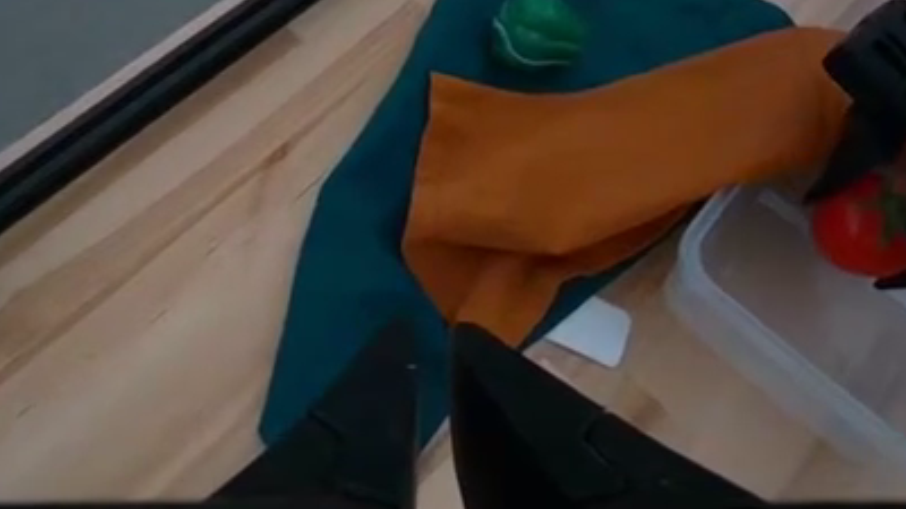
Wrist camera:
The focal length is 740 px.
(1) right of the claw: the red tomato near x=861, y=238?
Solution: yes
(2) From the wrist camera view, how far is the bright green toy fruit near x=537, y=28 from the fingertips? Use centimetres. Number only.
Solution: 36.6
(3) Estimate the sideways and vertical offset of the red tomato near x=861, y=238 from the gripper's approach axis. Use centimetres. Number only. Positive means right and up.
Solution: [24.9, -7.6]
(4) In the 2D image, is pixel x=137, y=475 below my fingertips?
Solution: yes
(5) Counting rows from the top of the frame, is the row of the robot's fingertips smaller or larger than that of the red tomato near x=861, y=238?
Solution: larger
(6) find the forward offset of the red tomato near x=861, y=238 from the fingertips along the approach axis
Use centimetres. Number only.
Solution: 26.1
